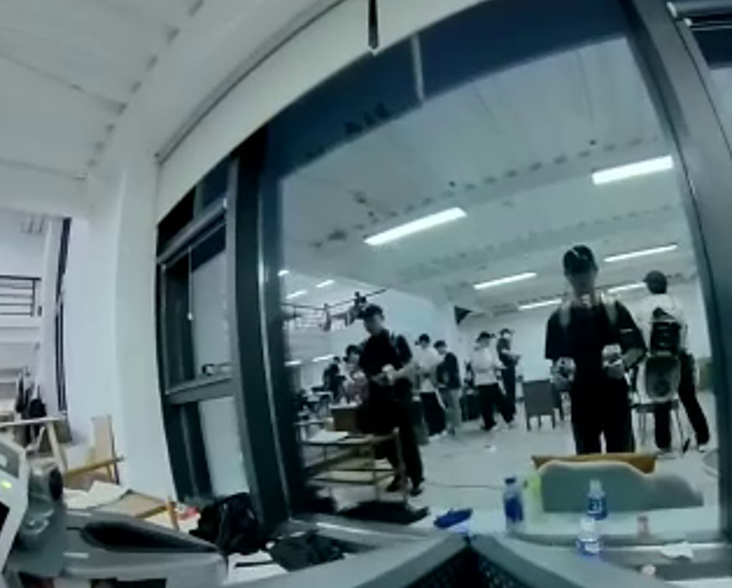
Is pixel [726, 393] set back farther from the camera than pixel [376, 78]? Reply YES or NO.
NO
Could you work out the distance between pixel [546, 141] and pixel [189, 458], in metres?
3.54
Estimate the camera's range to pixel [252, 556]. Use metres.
1.13
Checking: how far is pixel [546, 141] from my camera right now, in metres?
2.77
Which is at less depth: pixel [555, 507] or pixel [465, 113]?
pixel [555, 507]
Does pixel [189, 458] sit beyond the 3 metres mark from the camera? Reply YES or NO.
NO
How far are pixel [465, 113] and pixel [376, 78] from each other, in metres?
1.36
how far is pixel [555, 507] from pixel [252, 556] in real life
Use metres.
1.16
